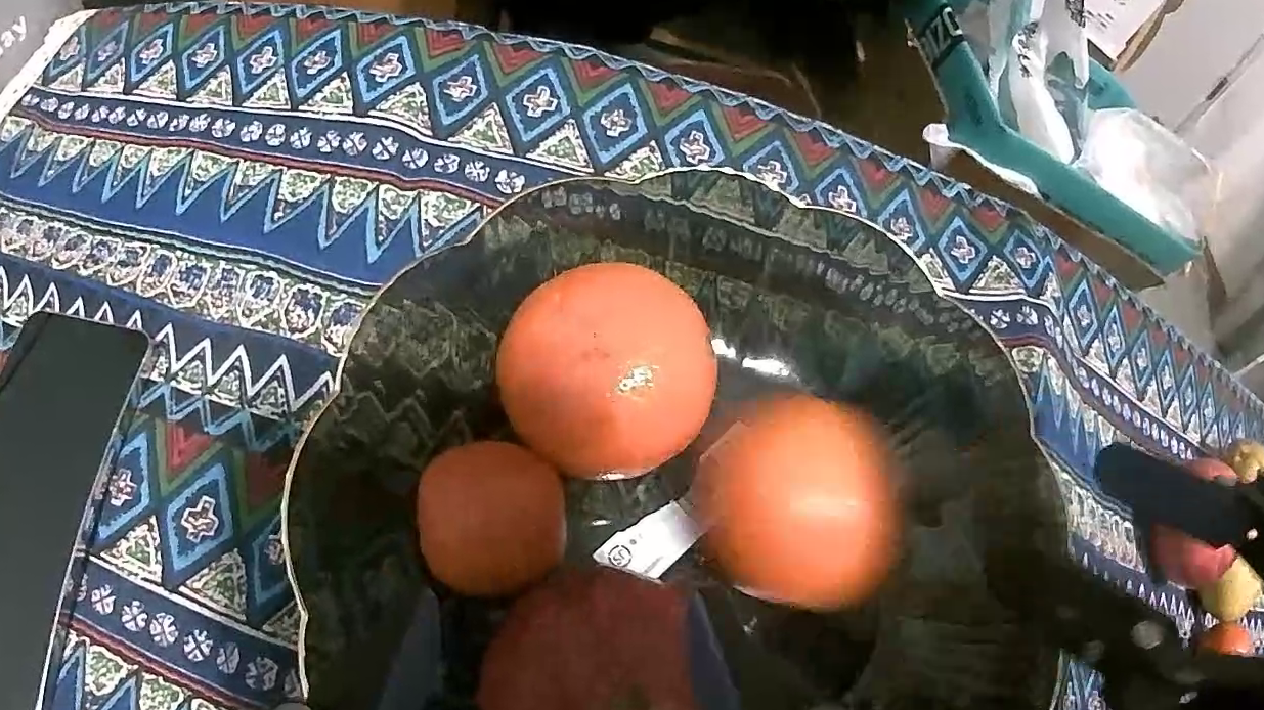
Q1. how wide the large orange is, in cm? Roughly is fine.
A1. 6

Q2. Which is closer: the large orange, the pomegranate?
A2. pomegranate

Q3. the depth at the black phone, in cm? Roughly is fine.
A3. 17

